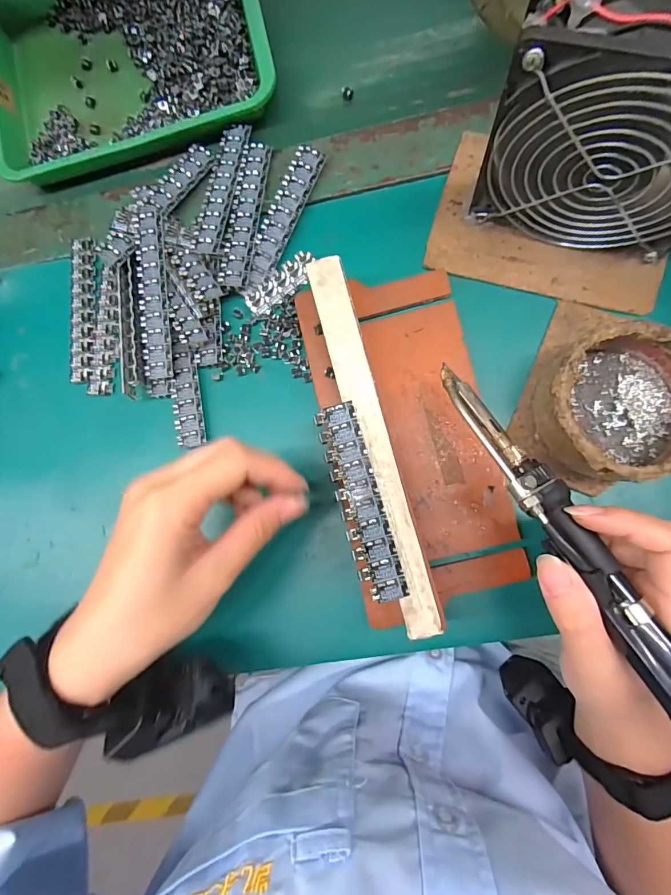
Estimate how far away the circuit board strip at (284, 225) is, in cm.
29.7
